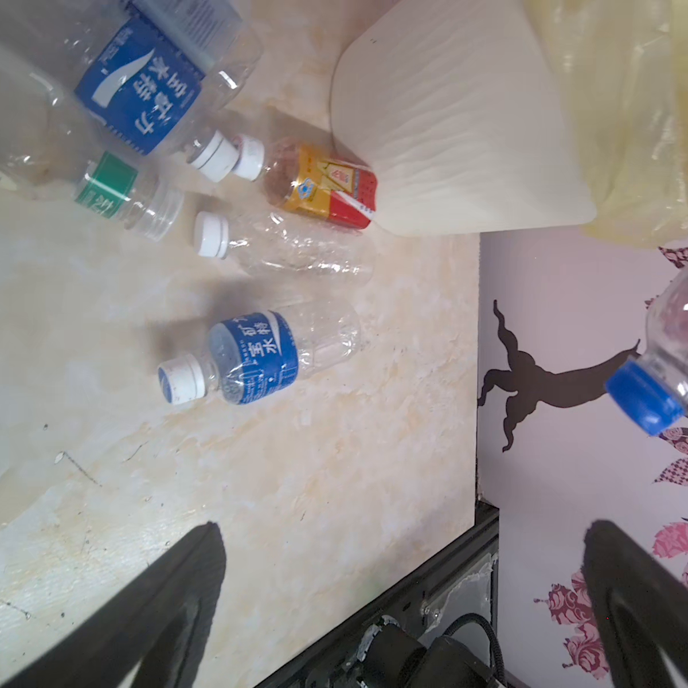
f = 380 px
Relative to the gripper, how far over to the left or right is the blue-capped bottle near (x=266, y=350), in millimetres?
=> Left: 99 mm.
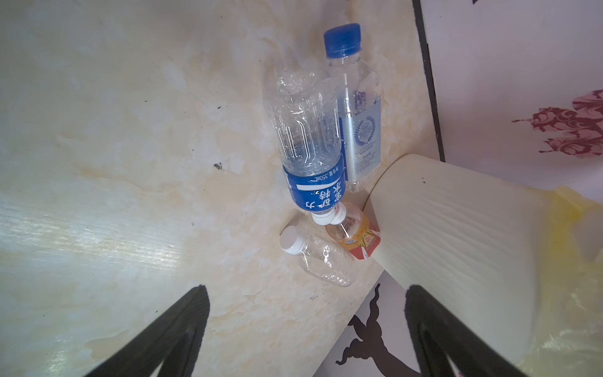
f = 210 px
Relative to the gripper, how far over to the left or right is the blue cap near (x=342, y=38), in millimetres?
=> Right: 34 mm.
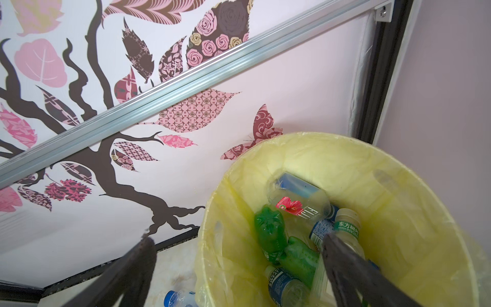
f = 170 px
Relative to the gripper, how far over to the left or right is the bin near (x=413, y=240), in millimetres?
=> Right: 211 mm.
